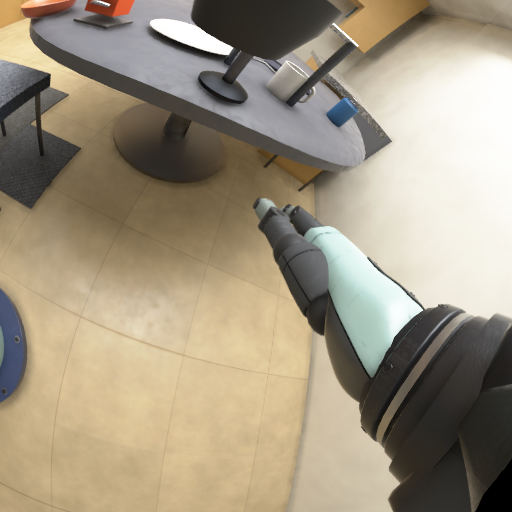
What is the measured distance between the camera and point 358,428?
2.523 feet

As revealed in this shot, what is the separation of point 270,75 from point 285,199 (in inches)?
44.09

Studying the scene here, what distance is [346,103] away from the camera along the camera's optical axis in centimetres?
63.5

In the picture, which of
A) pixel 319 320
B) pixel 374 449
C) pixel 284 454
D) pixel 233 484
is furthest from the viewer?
pixel 284 454

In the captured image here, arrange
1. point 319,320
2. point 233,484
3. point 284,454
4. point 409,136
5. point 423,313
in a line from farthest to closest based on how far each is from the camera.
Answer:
point 409,136 → point 284,454 → point 233,484 → point 319,320 → point 423,313

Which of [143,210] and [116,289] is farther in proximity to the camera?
[143,210]

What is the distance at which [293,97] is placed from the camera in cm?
48.9

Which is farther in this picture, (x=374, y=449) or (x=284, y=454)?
(x=284, y=454)

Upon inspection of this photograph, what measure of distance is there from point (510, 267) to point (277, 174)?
1.66m

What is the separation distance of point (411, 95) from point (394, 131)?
46.3 centimetres

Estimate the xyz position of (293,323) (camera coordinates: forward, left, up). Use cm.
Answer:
(127.0, -21.7, -39.1)

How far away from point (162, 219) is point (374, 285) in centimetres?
109.5

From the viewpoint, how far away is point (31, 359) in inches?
18.90

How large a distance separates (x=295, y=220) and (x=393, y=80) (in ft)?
8.41

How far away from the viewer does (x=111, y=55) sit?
235mm

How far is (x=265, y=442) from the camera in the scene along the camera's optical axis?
87.4 cm

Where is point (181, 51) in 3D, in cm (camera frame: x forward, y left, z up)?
(35.5, 17.2, 47.1)

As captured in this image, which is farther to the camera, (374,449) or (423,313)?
(374,449)

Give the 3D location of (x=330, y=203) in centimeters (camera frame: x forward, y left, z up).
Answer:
(171.8, -59.3, 41.8)

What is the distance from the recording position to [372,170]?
1427 mm

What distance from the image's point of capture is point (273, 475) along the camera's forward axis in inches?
31.52

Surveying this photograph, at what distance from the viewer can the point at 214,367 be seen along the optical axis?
91.4cm

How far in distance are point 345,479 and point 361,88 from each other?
11.139 feet
